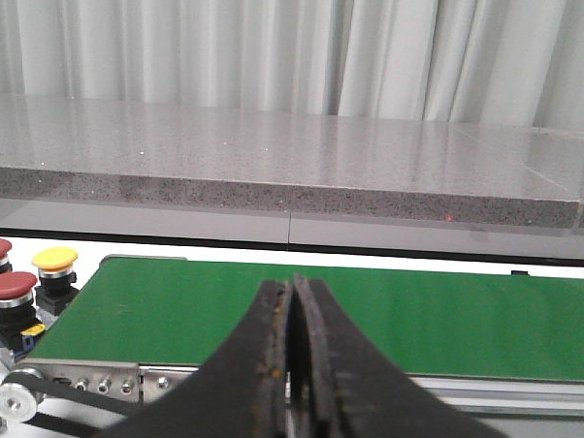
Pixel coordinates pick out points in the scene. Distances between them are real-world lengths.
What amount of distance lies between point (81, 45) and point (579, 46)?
118.2 centimetres

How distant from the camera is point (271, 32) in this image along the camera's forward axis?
1085 mm

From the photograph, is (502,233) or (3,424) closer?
(3,424)

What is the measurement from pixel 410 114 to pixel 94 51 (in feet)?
2.503

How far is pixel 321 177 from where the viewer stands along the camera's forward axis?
2.113ft

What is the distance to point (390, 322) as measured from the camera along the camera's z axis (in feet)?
1.230

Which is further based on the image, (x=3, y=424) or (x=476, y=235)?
(x=476, y=235)

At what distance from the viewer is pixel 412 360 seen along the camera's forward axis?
0.332 meters

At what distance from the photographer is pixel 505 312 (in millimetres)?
397

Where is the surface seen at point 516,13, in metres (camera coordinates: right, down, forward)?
(0.520, -0.478, 1.095)

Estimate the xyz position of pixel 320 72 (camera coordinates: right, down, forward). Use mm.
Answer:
(69, -353, 1133)

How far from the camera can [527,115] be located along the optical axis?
3.970 ft

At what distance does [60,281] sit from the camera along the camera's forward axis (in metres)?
0.435

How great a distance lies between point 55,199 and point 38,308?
0.219m

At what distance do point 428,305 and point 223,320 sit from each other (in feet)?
0.555

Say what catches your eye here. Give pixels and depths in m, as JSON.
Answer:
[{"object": "yellow button", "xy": [54, 258], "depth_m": 0.430}, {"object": "green conveyor belt", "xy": [388, 316], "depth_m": 0.382}]

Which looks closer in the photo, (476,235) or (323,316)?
(323,316)

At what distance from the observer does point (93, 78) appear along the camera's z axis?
1.109m
